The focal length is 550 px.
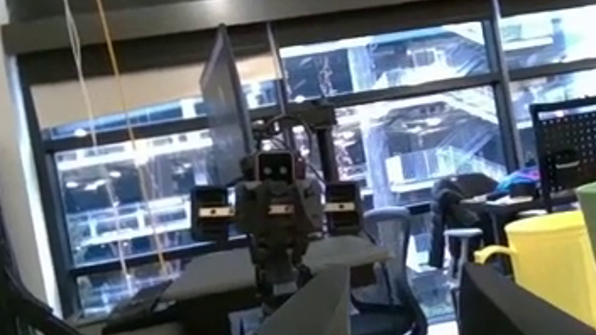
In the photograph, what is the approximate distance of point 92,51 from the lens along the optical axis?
11.934ft

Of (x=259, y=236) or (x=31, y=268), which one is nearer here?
(x=259, y=236)

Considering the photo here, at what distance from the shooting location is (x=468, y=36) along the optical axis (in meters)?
3.605

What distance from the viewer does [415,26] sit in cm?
361.3

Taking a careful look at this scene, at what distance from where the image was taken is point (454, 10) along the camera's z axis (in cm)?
360.8

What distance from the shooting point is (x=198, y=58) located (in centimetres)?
364.1

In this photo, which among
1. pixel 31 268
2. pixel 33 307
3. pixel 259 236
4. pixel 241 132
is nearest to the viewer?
pixel 259 236

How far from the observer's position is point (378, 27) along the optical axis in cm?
361.8

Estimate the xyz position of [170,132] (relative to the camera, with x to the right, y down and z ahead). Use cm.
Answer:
(-80.3, -21.8, 364.4)

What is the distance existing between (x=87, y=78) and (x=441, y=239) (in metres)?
2.486

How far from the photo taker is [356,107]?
361.7 cm

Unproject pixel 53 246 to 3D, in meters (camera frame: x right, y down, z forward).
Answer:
(-1.530, 0.503, 3.629)

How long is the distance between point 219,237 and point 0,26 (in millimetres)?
3492

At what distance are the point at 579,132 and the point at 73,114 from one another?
298.2 centimetres

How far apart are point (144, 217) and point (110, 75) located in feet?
3.039

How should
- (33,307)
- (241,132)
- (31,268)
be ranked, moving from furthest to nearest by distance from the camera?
1. (31,268)
2. (241,132)
3. (33,307)

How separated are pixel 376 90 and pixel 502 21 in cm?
97.6

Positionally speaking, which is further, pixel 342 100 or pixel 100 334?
pixel 342 100

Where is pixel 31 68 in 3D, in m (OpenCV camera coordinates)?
(-1.644, -0.612, 3.641)

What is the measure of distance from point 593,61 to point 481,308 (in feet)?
13.482

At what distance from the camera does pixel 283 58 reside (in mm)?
3625

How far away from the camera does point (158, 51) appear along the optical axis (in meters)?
3.644

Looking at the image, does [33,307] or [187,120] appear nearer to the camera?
[33,307]
